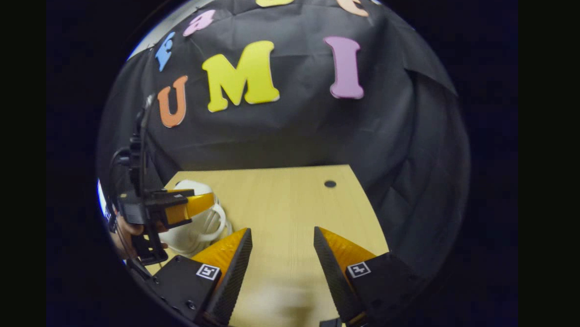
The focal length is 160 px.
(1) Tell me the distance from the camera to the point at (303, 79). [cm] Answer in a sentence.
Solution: It's roughly 53cm from the lens.
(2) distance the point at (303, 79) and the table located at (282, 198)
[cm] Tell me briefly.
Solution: Roughly 54cm in a straight line.
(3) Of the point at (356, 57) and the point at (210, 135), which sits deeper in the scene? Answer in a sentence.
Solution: It's the point at (210, 135).
